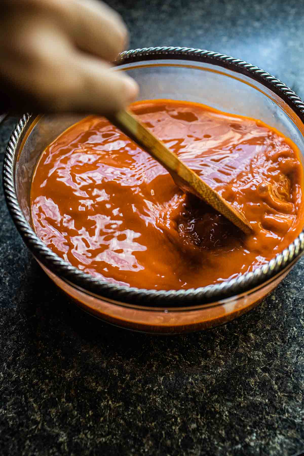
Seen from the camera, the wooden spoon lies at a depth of 551 mm.
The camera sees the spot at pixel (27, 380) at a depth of 579 mm.
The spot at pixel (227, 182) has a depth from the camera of 651 mm.
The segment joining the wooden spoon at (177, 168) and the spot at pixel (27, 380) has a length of 219 mm.
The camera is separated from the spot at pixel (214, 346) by 596 mm.
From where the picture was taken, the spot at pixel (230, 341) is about 599 mm away.
